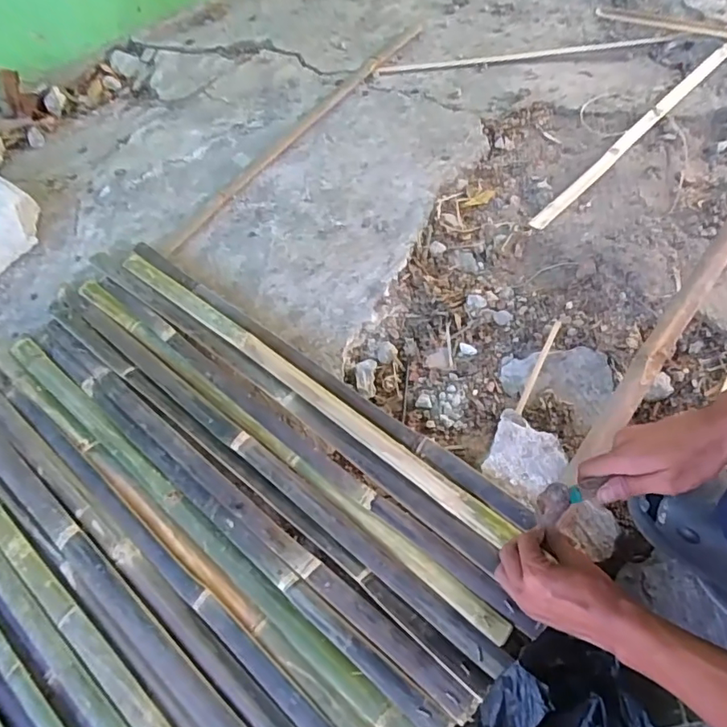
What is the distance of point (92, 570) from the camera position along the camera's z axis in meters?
0.71

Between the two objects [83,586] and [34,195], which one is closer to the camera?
[83,586]

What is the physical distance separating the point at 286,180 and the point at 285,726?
0.93m

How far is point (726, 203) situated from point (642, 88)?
0.36 metres

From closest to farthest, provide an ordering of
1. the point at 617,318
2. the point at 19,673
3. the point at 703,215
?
the point at 19,673 → the point at 617,318 → the point at 703,215

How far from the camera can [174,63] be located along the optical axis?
4.727 ft

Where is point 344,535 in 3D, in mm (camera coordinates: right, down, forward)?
(-19, 209, 636)

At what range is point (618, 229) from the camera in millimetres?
889

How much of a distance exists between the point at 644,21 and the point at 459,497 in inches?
46.33

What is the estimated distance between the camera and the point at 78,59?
1583 millimetres

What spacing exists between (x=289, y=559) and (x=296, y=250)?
0.56 m

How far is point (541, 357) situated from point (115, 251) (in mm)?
827

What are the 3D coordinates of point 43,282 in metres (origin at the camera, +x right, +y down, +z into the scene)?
(-0.585, -0.141, 1.131)

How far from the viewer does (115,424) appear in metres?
0.84

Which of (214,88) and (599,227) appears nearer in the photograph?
(599,227)

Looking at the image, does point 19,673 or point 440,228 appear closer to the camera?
point 19,673

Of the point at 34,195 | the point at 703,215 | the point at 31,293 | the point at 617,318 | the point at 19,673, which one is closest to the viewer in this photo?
the point at 19,673

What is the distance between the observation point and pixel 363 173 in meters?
1.08

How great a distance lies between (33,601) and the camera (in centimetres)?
71.5

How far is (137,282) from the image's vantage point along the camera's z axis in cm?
100.1

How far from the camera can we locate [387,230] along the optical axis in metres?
0.98

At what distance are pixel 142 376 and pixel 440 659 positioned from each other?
1.967 ft

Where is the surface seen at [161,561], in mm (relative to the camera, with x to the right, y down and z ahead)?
(-249, 255, 699)
